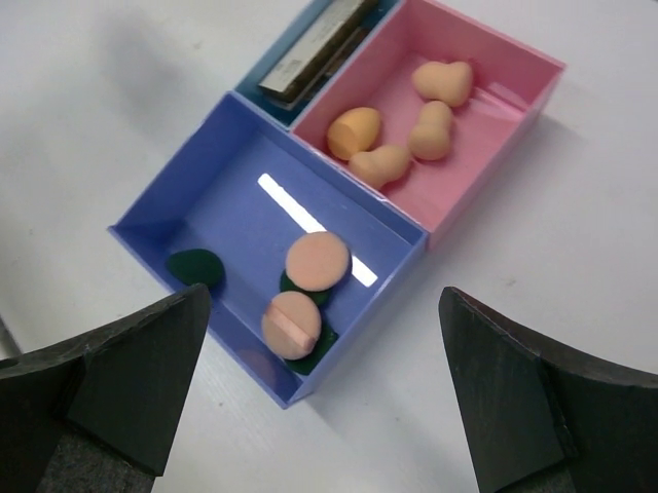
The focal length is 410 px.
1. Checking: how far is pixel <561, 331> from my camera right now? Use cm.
32.8 cm.
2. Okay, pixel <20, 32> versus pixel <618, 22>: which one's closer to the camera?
Pixel <618, 22>.
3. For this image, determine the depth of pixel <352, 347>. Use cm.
35.8 cm.
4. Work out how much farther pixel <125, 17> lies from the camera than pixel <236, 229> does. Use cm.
10.5 cm.
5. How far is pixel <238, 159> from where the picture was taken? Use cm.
42.2 cm.
